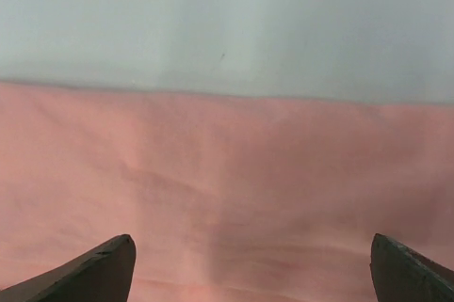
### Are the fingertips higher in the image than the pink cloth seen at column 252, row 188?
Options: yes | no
no

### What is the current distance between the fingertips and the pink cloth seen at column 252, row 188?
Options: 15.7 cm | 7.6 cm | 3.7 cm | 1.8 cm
3.7 cm

